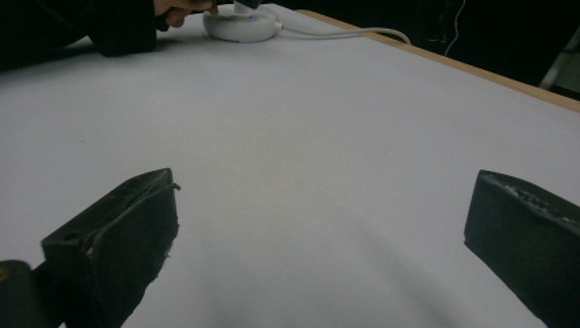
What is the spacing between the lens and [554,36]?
4.258 feet

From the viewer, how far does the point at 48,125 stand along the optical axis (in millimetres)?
259

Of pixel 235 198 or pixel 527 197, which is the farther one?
pixel 235 198

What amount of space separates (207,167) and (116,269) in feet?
0.56

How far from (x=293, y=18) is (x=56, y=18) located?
0.37 metres

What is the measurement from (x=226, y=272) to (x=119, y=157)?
13.5 cm

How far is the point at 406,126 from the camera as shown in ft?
0.95

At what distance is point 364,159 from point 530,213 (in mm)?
177

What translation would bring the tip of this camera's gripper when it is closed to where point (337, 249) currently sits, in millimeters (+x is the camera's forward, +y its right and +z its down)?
(67, 20, 45)

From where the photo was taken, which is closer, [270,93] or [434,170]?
[434,170]

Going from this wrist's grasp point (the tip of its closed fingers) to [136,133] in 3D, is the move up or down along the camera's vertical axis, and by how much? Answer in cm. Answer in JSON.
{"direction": "up", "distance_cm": 3.3}

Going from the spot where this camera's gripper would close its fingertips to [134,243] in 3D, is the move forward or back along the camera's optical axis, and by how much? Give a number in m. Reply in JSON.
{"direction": "back", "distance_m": 0.045}

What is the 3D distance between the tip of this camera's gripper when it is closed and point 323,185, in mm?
110

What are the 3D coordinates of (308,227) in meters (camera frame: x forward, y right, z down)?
(0.190, 0.012, 0.041)

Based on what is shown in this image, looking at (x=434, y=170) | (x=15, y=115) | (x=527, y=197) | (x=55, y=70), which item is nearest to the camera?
(x=527, y=197)

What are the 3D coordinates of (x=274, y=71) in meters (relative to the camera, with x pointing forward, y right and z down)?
(0.370, -0.019, -0.115)

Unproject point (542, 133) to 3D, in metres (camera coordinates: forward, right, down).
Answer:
(0.295, 0.253, -0.030)

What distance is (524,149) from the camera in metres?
0.27

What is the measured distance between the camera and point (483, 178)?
84mm

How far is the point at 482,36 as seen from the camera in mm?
1568

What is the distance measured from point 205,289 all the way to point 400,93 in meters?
0.29

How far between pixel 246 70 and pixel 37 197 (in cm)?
24.9

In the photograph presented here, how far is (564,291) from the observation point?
65 millimetres

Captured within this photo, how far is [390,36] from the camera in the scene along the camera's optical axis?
537mm

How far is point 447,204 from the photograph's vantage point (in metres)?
0.21

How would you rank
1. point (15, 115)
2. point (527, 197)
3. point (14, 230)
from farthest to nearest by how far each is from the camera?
1. point (15, 115)
2. point (14, 230)
3. point (527, 197)
